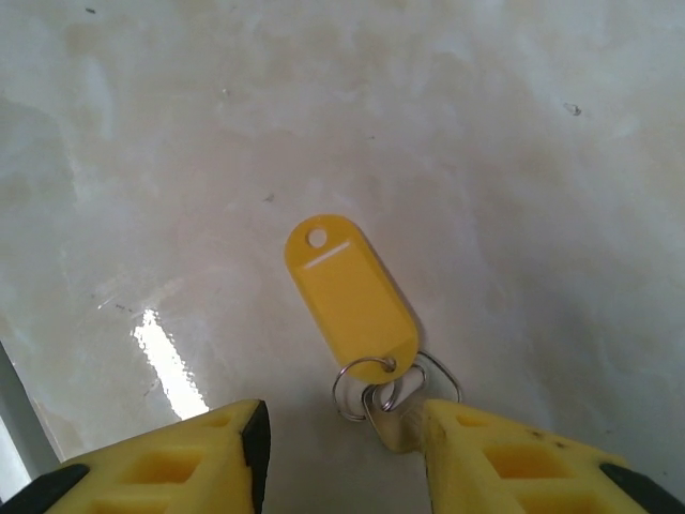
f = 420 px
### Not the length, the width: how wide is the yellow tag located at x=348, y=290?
0.9 inches.

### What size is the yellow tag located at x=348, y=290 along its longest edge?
1.9 inches.

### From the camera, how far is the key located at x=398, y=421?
4.3 inches.

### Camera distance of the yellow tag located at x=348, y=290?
4.3 inches.

